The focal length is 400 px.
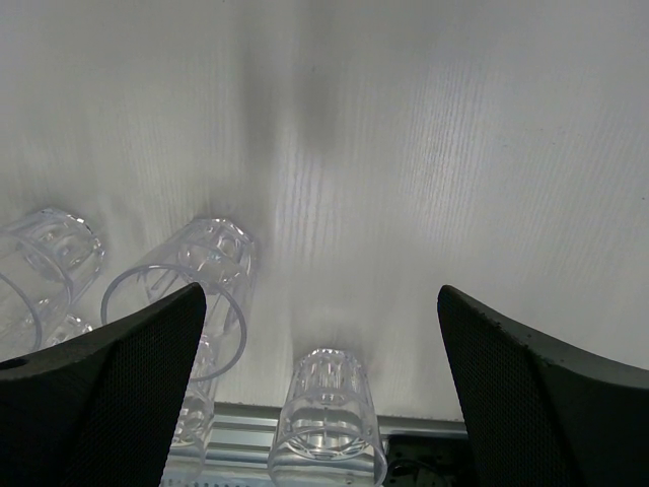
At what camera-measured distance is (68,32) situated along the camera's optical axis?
23.9 centimetres

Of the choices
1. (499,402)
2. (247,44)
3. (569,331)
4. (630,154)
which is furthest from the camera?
(569,331)

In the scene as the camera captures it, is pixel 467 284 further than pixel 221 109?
Yes

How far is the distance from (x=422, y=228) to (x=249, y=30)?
173mm

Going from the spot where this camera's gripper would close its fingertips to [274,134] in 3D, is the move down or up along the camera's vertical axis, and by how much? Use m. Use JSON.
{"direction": "up", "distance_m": 0.090}

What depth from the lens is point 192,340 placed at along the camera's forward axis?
134 mm

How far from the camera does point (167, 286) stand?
31.5cm

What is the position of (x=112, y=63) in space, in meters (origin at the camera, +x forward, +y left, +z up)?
(0.246, 0.134, 0.112)

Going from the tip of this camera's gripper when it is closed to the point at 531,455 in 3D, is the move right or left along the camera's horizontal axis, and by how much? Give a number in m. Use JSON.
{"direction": "right", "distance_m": 0.045}

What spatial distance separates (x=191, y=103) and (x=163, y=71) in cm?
2.4

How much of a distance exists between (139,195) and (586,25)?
12.09 inches

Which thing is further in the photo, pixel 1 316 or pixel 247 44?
pixel 1 316

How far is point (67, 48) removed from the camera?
24.3 centimetres

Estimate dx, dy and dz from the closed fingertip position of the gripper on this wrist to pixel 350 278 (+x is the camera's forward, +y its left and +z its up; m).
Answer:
(0.160, -0.022, -0.009)

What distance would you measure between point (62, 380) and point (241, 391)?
317 mm

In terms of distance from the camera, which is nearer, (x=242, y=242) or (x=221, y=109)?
(x=221, y=109)

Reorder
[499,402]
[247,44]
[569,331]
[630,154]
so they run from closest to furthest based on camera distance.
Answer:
[499,402] → [247,44] → [630,154] → [569,331]

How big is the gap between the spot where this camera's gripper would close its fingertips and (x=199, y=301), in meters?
0.04

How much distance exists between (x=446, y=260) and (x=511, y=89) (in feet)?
0.41

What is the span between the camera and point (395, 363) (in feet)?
1.14

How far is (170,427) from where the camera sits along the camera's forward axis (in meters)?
0.12

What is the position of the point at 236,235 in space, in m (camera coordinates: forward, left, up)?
(0.290, 0.065, 0.005)

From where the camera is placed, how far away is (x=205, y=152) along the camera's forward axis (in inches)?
10.59

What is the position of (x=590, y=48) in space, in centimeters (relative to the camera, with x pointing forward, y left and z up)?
(23.7, -16.0, 11.8)

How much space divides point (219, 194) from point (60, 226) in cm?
11.8

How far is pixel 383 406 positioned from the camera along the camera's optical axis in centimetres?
36.9

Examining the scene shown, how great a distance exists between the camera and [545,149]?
0.26 metres
